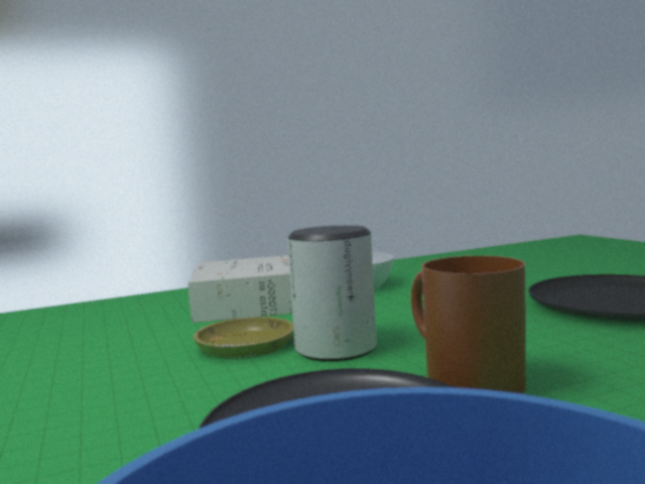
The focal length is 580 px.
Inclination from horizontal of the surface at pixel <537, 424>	88 deg
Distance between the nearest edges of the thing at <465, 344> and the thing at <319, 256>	3.6 cm
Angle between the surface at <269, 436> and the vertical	2 deg
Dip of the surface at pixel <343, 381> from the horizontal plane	30 deg
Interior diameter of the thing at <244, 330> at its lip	8.8 cm
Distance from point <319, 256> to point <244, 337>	14.4 cm
